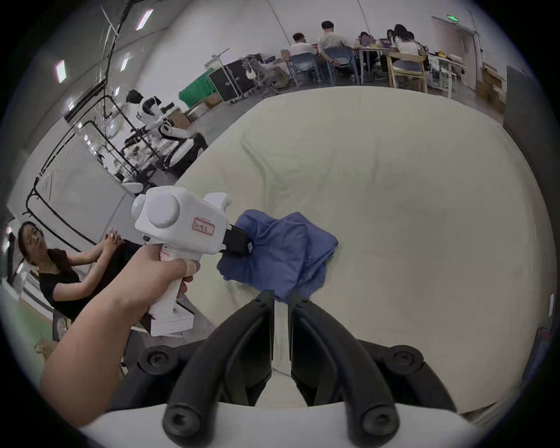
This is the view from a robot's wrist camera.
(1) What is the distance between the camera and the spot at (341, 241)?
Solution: roughly 33.6 cm
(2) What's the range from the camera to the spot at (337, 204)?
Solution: roughly 38.7 cm
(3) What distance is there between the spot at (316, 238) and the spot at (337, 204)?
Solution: roughly 11.5 cm
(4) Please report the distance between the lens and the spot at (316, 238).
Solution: roughly 33.1 cm
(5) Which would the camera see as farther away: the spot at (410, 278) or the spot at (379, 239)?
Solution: the spot at (379, 239)
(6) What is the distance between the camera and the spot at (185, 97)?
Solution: roughly 564.1 cm
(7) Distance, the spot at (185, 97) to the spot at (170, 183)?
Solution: roughly 664.1 cm
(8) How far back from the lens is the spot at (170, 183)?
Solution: roughly 269.5 cm
